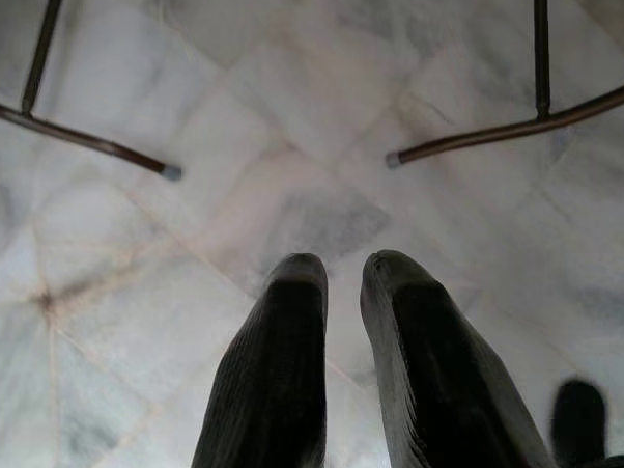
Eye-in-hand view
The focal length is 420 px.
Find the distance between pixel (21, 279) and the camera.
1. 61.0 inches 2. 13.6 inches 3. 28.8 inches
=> 3. 28.8 inches
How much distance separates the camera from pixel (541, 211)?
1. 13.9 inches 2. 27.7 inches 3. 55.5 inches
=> 2. 27.7 inches
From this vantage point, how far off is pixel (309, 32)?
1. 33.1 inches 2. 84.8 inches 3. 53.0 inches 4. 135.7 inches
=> 1. 33.1 inches
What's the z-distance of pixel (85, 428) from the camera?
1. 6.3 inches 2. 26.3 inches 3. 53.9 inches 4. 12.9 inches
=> 2. 26.3 inches
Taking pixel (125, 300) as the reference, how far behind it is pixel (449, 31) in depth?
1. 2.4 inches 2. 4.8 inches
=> 2. 4.8 inches
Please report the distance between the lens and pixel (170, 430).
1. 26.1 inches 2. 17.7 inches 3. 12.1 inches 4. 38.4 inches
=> 1. 26.1 inches
